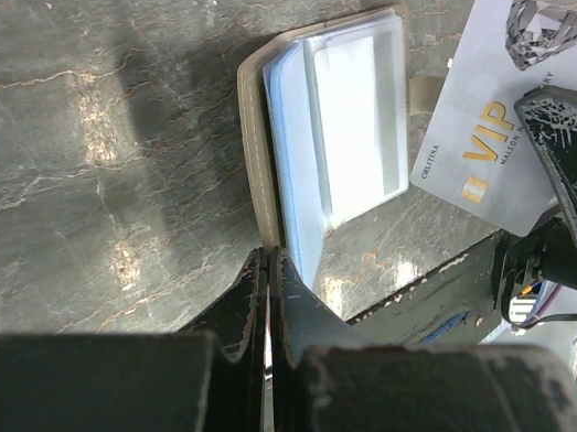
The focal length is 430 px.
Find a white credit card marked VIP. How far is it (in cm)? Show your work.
Position in the image: (522, 44)
Edges: (484, 219), (562, 9)
Span in the image = √((562 - 484)² + (219 - 9)²) = 224 px
True span ≈ 8.3 cm
Distance from the camera = focal length × true span / span in the image = 430 × 8.3 / 224 = 15.9 cm
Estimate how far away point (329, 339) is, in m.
0.034
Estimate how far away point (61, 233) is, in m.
0.148
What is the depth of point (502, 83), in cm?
15.5
